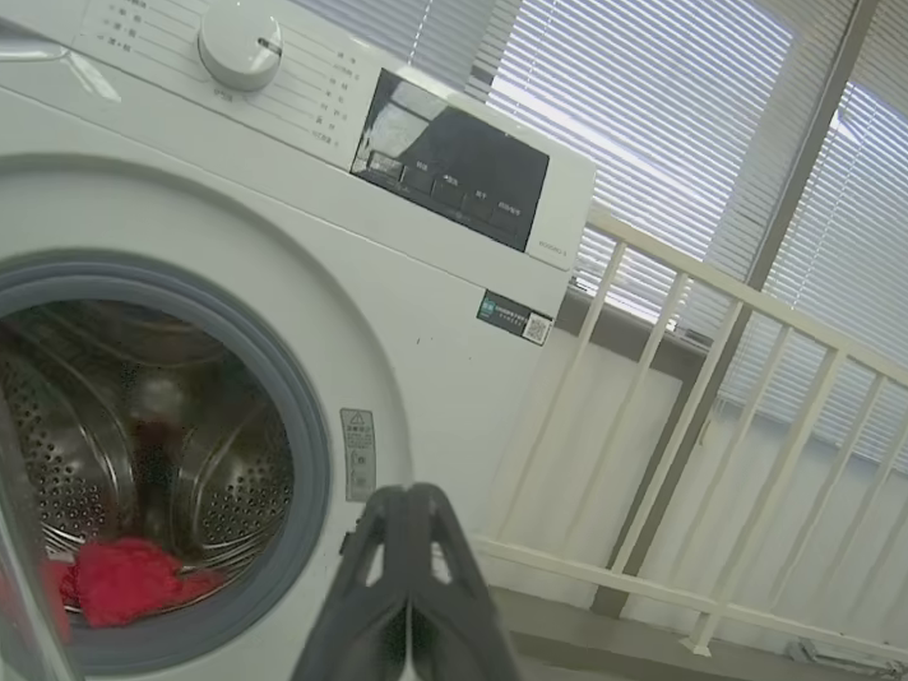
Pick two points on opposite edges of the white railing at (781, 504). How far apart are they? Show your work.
Actual size ≈ 80.9 cm
Endpoints: (703, 653), (864, 347)
Size in the image = √((864 - 703)² + (653 - 347)²) = 346 px
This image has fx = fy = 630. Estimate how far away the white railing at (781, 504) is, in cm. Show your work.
Depth = focal length · actual size / size in the image = 630 · 80.9 / 346 = 147.3 cm
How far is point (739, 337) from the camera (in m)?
1.39
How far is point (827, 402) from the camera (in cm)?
144.9
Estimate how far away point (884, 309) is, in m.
1.61
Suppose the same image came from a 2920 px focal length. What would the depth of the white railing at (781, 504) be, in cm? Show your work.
Depth = focal length · actual size / size in the image = 2920 · 80.9 / 346 = 682.7 cm
